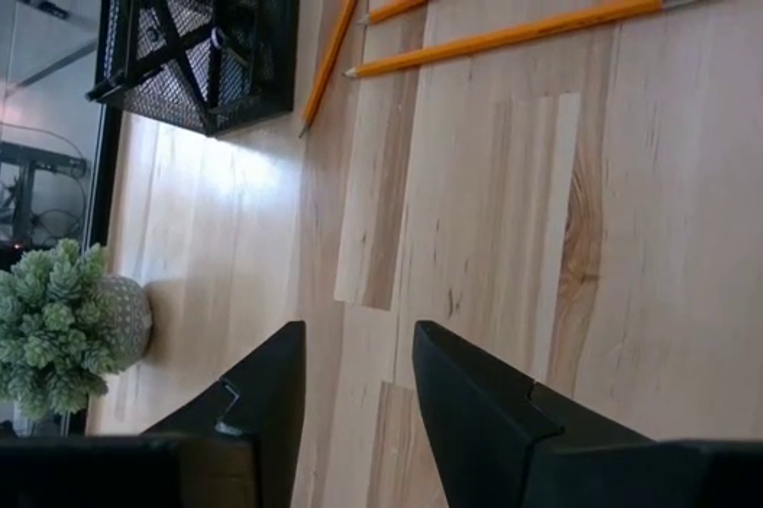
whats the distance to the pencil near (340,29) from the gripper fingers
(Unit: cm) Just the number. 25.8
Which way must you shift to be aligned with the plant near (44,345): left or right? left
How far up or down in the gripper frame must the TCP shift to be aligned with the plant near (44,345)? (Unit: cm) down by 12.5
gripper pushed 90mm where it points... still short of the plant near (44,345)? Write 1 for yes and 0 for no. 1
